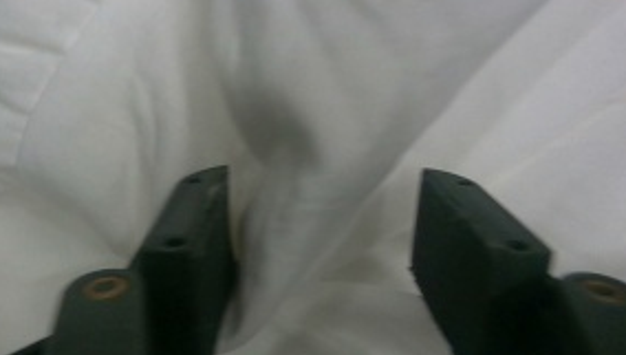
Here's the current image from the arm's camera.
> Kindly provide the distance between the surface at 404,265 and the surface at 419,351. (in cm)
2.1 cm
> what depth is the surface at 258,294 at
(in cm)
11.0 cm
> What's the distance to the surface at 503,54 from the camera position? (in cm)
16.6 cm
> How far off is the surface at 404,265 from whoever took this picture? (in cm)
12.1 cm
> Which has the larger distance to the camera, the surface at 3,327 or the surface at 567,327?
The surface at 3,327
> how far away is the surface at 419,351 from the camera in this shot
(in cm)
11.5 cm
